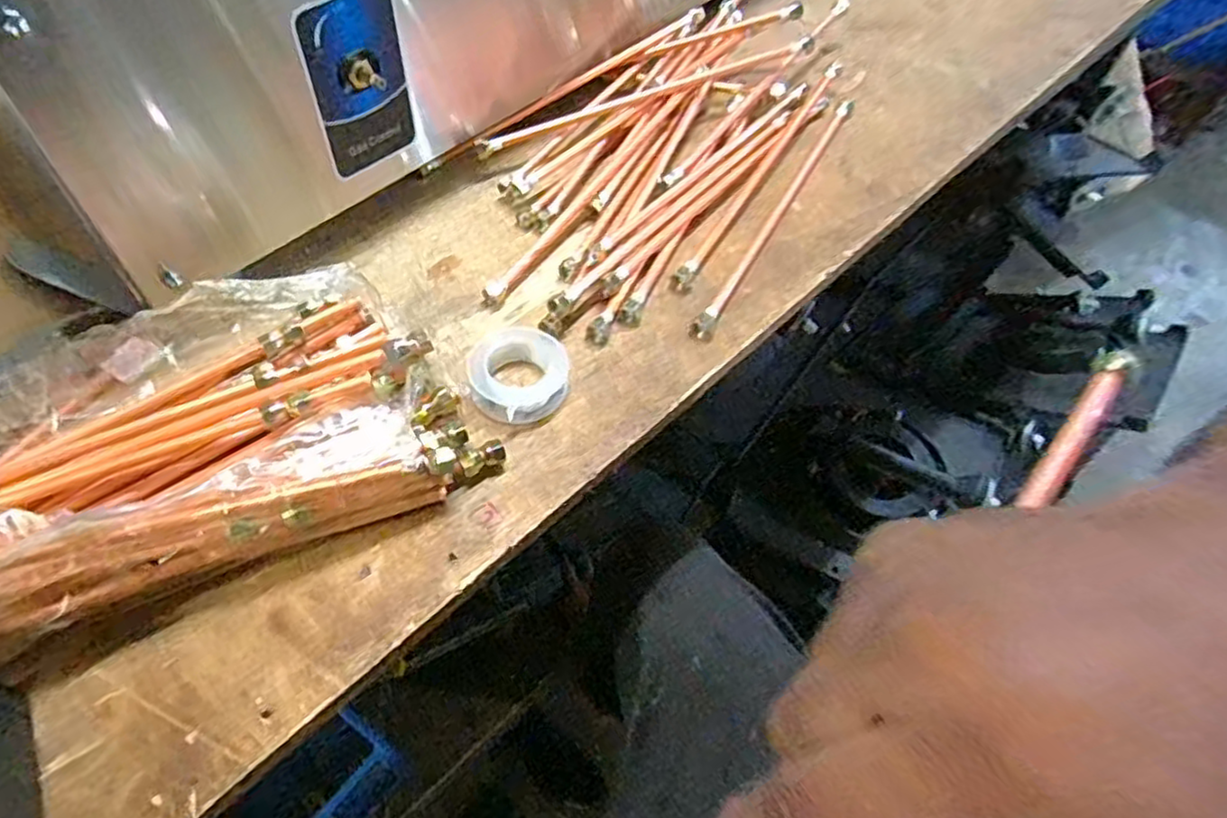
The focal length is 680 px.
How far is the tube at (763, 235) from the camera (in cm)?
51.6
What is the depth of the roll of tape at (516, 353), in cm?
42.1
